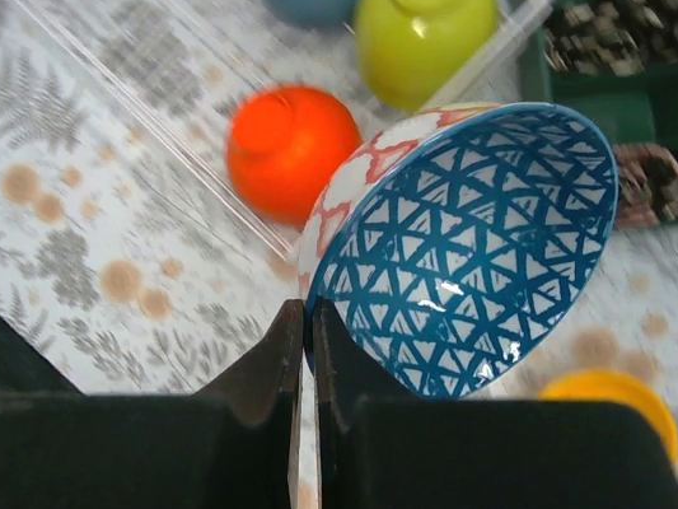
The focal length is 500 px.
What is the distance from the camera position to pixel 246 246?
1.543 feet

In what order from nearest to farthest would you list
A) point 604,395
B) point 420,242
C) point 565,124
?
point 565,124 → point 420,242 → point 604,395

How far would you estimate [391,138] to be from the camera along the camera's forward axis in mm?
144

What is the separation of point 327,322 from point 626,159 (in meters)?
0.363

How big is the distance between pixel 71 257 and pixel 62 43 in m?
0.217

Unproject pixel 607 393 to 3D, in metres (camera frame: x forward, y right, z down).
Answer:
(0.416, 0.218, 0.113)

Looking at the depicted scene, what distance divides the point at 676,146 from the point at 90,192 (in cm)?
51.0

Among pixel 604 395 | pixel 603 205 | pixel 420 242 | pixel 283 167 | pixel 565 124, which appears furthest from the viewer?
pixel 604 395

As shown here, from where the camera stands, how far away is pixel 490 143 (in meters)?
0.174

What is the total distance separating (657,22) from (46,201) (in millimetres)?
558

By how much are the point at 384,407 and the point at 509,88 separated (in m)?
0.478

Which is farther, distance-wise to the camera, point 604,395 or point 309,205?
point 604,395

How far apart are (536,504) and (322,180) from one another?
336 mm

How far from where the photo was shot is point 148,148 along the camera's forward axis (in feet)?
1.567

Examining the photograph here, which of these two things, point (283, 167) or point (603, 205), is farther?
point (283, 167)

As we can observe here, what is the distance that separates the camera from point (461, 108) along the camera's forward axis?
0.468ft

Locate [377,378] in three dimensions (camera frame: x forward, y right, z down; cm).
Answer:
(8.8, 0.7, 2.2)

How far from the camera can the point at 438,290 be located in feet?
0.672

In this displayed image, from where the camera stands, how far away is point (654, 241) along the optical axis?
44.9 centimetres

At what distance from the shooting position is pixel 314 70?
469mm

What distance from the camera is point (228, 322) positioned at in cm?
47.0

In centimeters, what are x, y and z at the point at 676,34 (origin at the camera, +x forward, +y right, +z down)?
(38.4, 25.5, -16.6)

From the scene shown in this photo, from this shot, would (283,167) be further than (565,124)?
Yes
